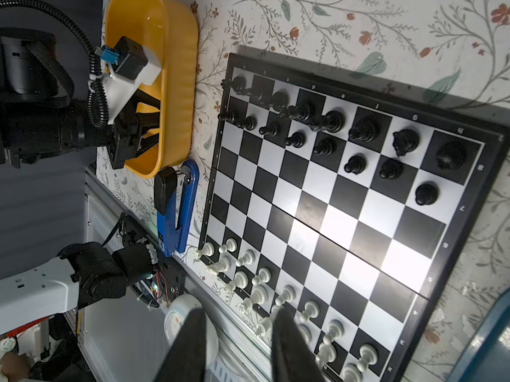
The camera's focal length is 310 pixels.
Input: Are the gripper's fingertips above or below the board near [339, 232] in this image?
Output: Below.
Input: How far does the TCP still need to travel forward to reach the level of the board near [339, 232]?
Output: Around 17.5 centimeters.
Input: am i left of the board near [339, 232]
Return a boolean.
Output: True
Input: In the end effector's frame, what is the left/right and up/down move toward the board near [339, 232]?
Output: Right by 10.0 centimeters, then down by 11.7 centimeters.
